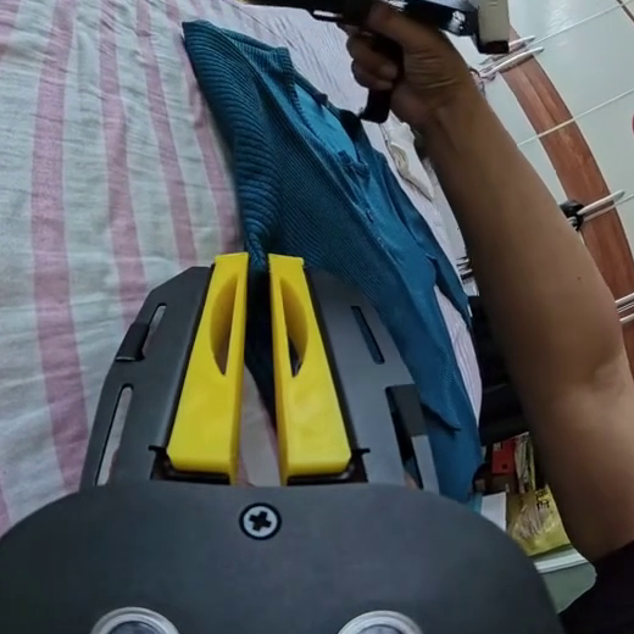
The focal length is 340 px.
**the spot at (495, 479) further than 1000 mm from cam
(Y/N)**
Y

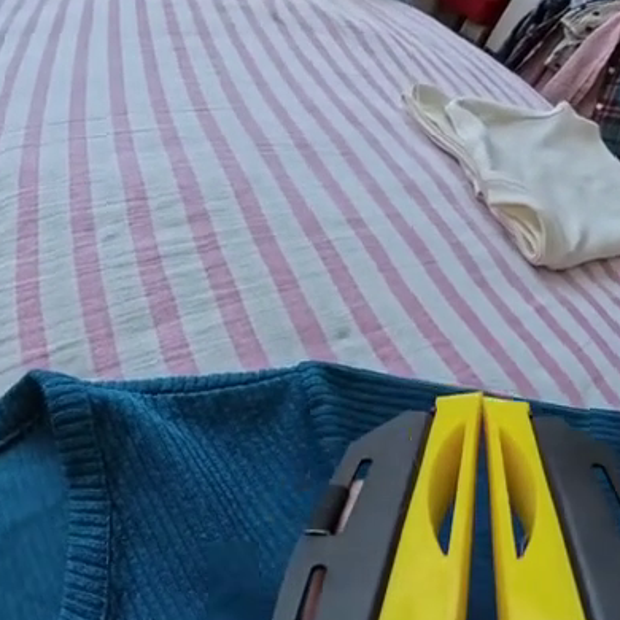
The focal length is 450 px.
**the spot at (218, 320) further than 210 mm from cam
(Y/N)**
Y

